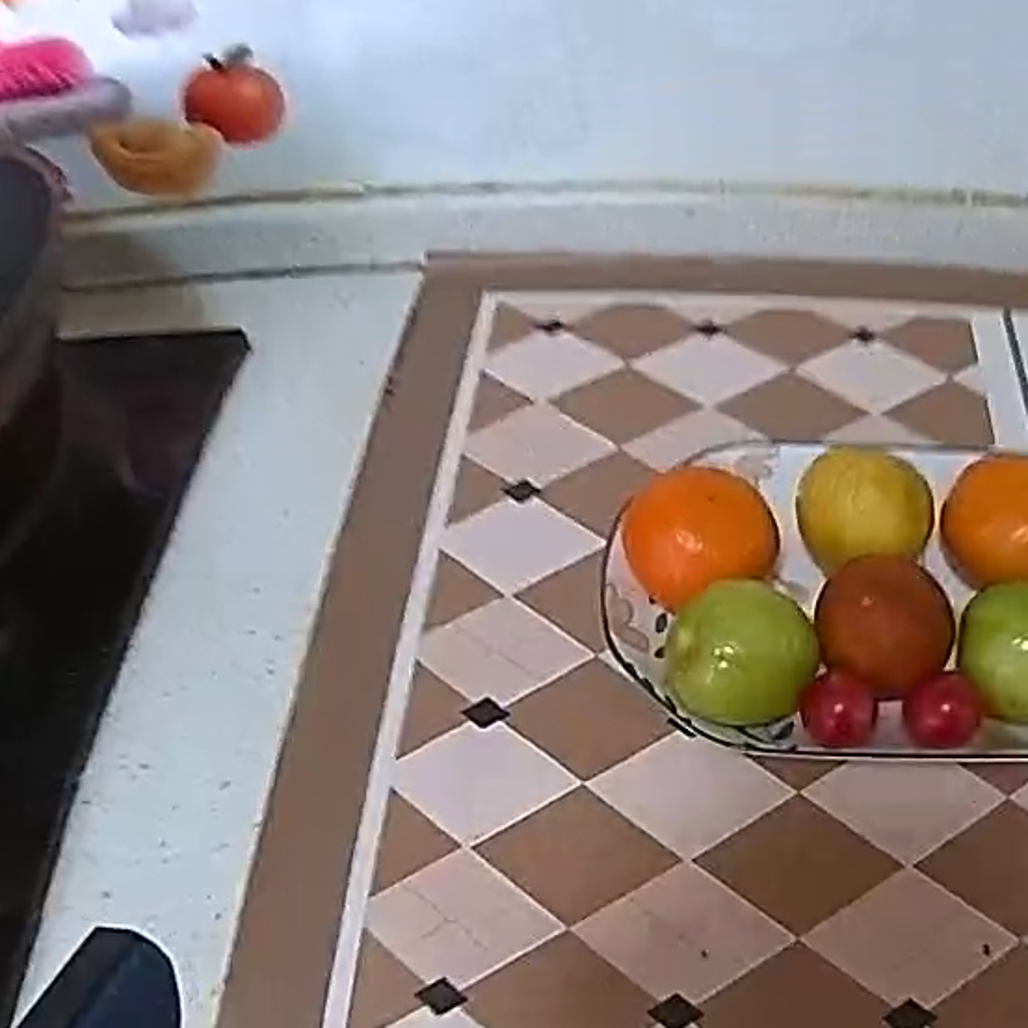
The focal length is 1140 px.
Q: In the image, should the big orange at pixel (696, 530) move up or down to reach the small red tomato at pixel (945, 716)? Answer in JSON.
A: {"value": "down"}
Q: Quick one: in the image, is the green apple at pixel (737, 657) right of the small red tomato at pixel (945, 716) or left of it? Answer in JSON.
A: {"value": "left"}
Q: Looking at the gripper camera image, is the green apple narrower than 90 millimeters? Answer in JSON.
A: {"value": true}
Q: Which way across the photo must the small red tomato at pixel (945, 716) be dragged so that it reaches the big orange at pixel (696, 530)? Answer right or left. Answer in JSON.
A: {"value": "left"}
